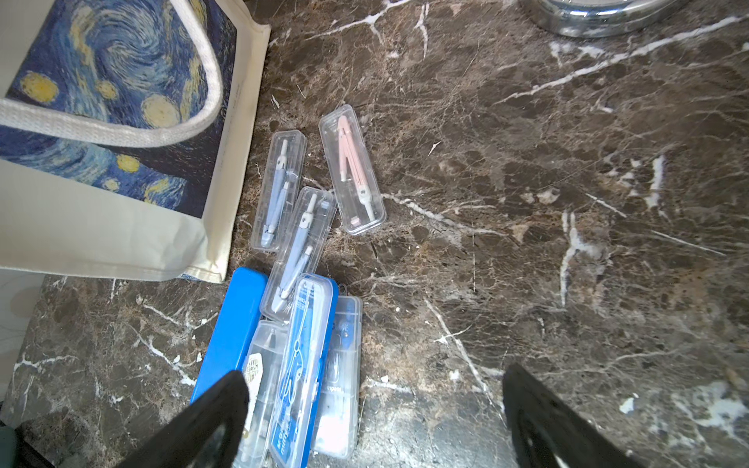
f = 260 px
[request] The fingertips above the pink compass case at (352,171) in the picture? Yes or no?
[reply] no
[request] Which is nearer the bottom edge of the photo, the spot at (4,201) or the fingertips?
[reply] the fingertips
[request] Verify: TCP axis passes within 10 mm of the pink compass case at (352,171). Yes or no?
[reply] no
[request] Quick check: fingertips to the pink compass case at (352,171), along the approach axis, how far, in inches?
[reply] 8.4 in
